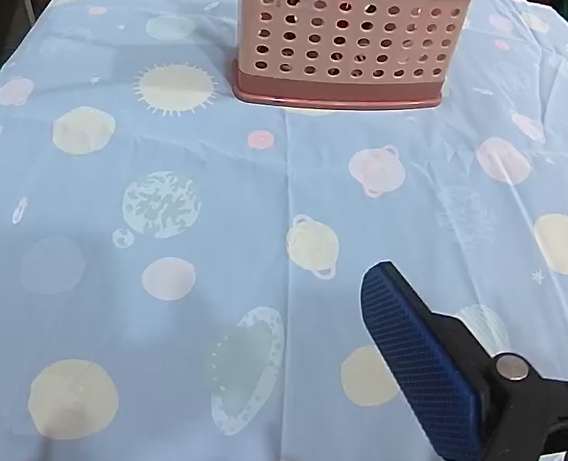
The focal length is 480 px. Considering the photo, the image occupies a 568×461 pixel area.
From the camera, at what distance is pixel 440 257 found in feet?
0.98

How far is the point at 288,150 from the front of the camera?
0.34 m

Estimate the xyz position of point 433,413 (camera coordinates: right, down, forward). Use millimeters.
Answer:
(29, 34, 82)

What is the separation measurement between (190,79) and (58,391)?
0.862ft

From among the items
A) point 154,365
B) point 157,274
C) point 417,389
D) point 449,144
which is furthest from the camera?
point 449,144

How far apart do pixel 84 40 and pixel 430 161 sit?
0.33 metres

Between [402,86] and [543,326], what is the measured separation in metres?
0.22

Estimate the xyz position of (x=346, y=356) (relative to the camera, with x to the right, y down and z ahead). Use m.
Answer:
(0.036, 0.069, 0.256)

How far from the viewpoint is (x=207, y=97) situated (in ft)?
1.18

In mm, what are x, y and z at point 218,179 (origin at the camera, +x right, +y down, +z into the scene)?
(-43, -34, 316)

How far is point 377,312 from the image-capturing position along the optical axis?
110mm

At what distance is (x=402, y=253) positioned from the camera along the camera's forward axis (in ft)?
0.98

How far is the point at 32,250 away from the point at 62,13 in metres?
0.30

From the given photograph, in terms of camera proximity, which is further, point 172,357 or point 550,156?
point 550,156

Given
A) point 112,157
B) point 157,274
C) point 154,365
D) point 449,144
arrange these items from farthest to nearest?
point 449,144
point 112,157
point 157,274
point 154,365

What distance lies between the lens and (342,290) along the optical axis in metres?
0.28

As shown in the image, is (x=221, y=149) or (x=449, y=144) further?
(x=449, y=144)

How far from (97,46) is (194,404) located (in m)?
0.33

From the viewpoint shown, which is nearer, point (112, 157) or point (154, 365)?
point (154, 365)

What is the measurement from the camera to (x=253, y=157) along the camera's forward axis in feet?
1.08

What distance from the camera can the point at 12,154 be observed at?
306 millimetres

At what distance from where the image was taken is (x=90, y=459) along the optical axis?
0.20m

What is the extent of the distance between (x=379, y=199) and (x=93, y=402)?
215 millimetres
